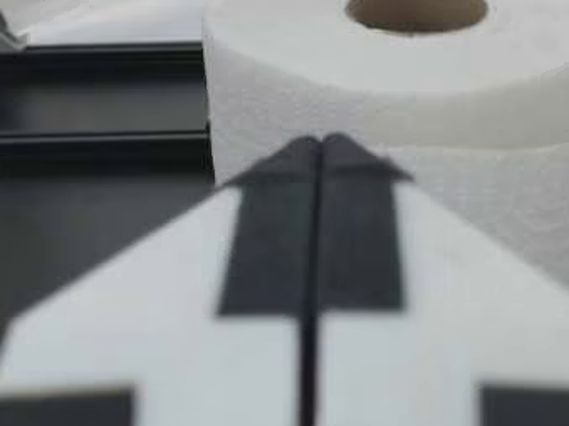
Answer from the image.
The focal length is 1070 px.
- What's the depth of pixel column 161, row 103 in this frame in millimeters? Tell me briefly.
- Estimated at 927 mm.
- What's the depth of pixel column 36, row 5 in this frame in millimeters? Tell me briefly.
- Estimated at 1072 mm.
- What's the depth of pixel column 113, row 155 in this frame in millimeters? Tell me briefly.
- Estimated at 832 mm.
- What's the depth of pixel column 173, row 101 in this frame in millimeters? Tell me briefly.
- Estimated at 930 mm.
- What's the depth of pixel column 20, row 71 in this frame in millimeters? Tell me briefly.
- Estimated at 987 mm.
- What's the depth of pixel column 10, row 185 in this frame in millimeters? Tell me briefly.
- Estimated at 797 mm.
